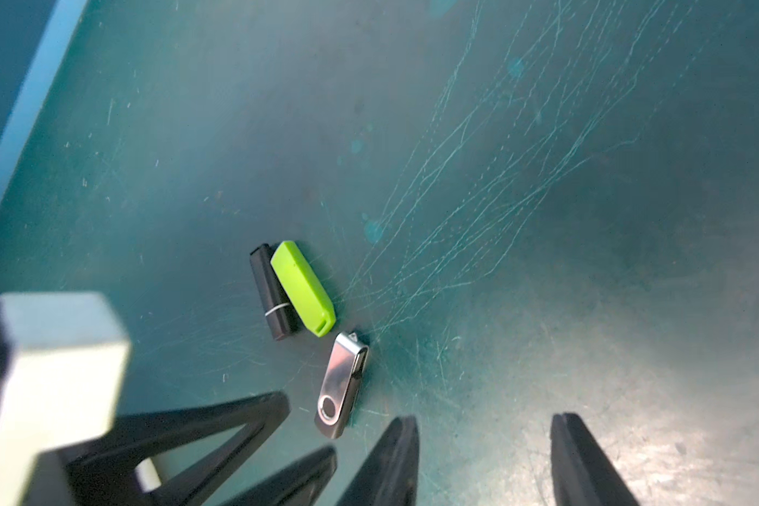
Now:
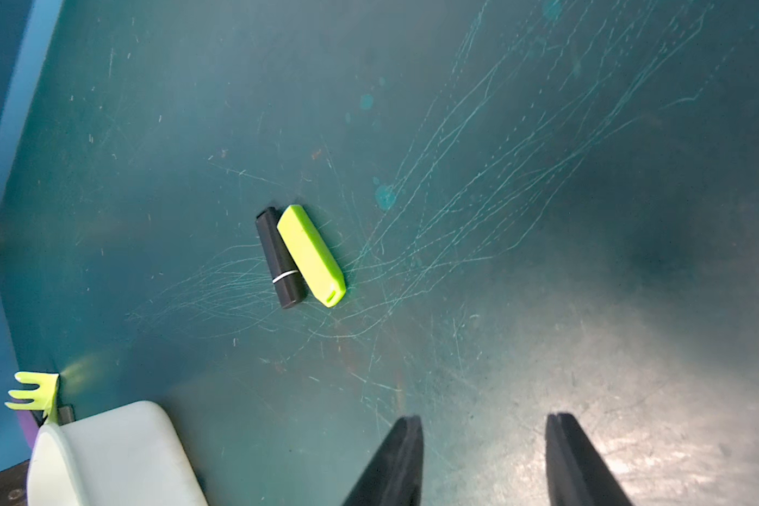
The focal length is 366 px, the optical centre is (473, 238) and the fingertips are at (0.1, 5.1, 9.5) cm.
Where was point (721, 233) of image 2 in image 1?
[663, 253]
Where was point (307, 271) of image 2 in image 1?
[299, 303]
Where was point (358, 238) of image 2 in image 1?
[347, 270]
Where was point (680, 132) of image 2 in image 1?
[624, 169]
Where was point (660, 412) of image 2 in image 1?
[624, 417]
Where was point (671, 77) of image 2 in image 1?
[614, 124]
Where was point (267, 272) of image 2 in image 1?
[259, 306]
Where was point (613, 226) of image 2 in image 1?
[574, 250]
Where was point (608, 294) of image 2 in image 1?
[573, 311]
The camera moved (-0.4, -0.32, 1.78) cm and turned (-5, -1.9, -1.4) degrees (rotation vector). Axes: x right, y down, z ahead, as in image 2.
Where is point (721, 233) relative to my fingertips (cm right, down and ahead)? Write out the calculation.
Match in image 1: (663, 253)
Lens distortion: small
Corrected for the turn = (663, 253) rotated by (5, 1.9, 1.4) degrees = (679, 226)
Disparity in x = 679 − 721 = -42 px
Pixels from centre = 679 − 473 = 206 px
Depth = (focal length × move right − pixels from centre × move ahead) ÷ disparity = (366 × (-0.4) − 206 × 1.78) ÷ (-42) = (-146.4 − 366.68) ÷ (-42) = -513.08 ÷ (-42) = 12.2 cm
Right of the camera = (x − centre x) × depth ÷ focal length = (721 − 473) × 12.2 ÷ 366 = 8.3 cm
Down from the camera = (y − centre y) × depth ÷ focal length = (233 − 238) × 12.2 ÷ 366 = -0.2 cm
From the fingertips = (right, down, depth) − fingertips = (8.3, -0.2, 12.2) − (0.1, 5.1, 9.5) = (8.2, -5.3, 2.7) cm
Would the fingertips close on that exact spot? no
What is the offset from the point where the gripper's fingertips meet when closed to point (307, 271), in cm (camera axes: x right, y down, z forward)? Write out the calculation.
Match in image 1: (299, 303)
Lens distortion: small
Corrected for the turn = (299, 303) rotated by (5, 1.9, 1.4) degrees = (314, 266)
Disparity in x = 314 − 307 = 7 px, too small to triangulate
Depth by eye ≈ 20.8 cm
Right of the camera ≈ -9.4 cm
Down from the camera ≈ 1.7 cm
From the fingertips = (right, down, depth) − fingertips = (-9.4, 1.7, 20.8) − (0.1, 5.1, 9.5) = (-9.5, -3.4, 11.3) cm
Would the fingertips close on that exact spot? no
